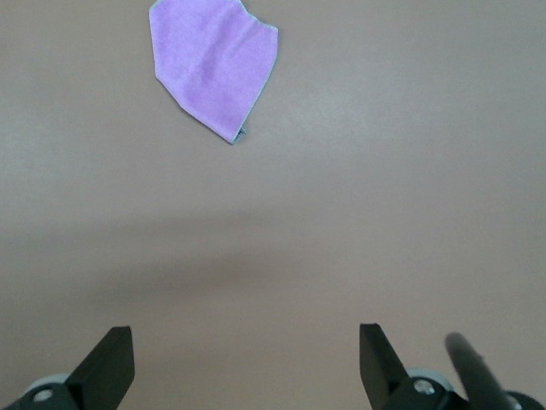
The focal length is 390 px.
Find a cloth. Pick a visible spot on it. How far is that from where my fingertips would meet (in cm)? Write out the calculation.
Where the fingertips would meet: at (247, 329), depth ≈ 16.4 cm
Cloth: at (213, 51), depth ≈ 60.4 cm
Ahead = object depth − fingertip depth = 60.4 − 16.4 = 44.0 cm
Right of the fingertips ≈ -8.1 cm
Down from the fingertips ≈ -27.8 cm
Total distance = √(ahead² + right² + down²) = √(44.0² + (-8.1)² + (-27.8)²) = 52.7 cm
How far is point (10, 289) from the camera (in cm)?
62.5
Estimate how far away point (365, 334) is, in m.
0.140
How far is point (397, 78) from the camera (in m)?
0.618
